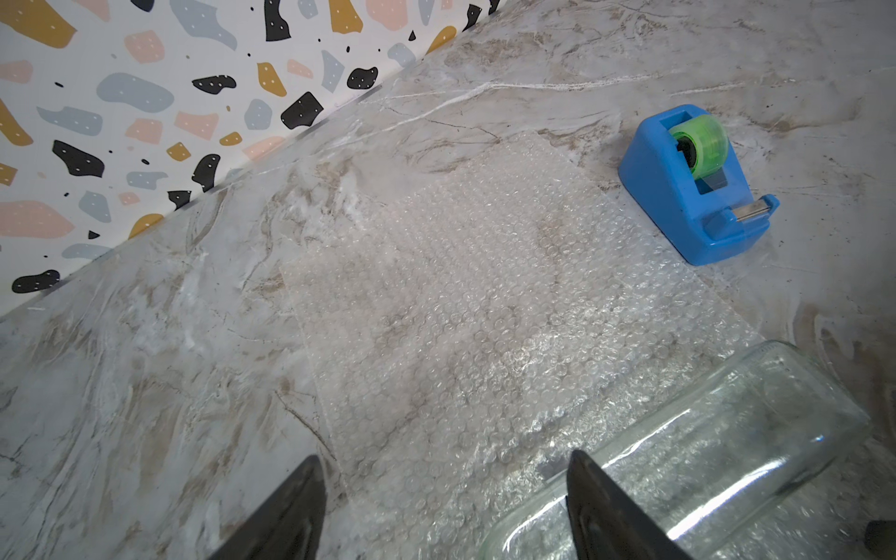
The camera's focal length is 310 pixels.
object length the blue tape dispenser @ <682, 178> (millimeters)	123
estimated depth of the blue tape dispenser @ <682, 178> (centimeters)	24
